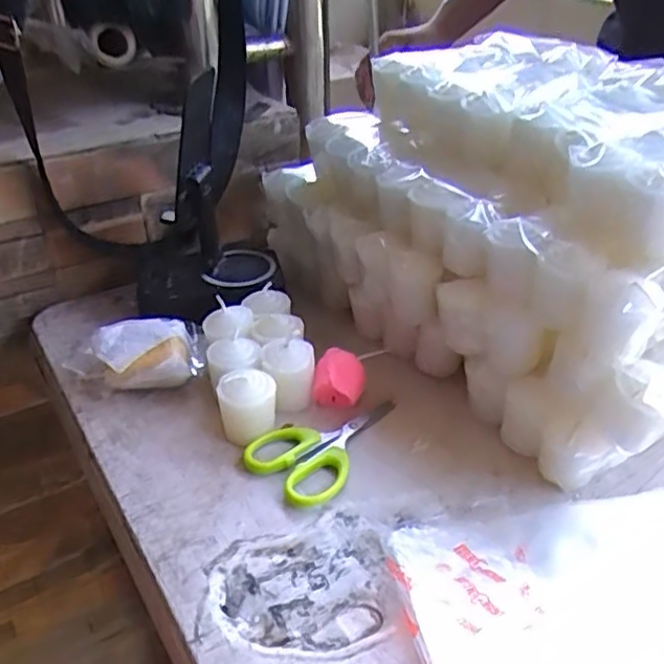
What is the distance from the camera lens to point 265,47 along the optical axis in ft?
2.29

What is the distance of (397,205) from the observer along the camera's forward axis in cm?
49.3

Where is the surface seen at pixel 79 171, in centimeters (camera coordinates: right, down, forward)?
(-22.1, -14.0, 58.9)

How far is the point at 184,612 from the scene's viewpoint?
0.35 m

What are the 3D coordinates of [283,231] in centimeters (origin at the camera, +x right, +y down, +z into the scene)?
(-4.5, -9.2, 61.8)

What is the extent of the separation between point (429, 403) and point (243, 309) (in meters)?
0.16

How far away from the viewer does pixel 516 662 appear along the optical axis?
30.9 cm

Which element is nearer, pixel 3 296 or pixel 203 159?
pixel 203 159

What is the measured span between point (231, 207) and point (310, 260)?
0.14 metres

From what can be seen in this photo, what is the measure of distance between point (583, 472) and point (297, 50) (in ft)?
1.71

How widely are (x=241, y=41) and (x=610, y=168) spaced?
16.19 inches

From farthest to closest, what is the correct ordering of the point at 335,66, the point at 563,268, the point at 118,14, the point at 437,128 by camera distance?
the point at 335,66, the point at 118,14, the point at 437,128, the point at 563,268

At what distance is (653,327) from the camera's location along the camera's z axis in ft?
1.20

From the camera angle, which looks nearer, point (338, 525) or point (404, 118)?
point (338, 525)

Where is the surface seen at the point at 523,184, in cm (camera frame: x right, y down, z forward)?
(13.2, -10.2, 46.7)

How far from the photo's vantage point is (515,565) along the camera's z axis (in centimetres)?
35.5

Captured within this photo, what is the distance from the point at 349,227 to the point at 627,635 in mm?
326

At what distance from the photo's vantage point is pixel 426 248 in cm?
47.9

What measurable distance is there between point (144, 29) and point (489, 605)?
55.1 centimetres

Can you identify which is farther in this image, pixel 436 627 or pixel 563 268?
pixel 563 268

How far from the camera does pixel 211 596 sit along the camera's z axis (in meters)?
0.36

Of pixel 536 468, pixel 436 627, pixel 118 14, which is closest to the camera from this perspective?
pixel 436 627

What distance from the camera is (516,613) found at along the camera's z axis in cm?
32.9
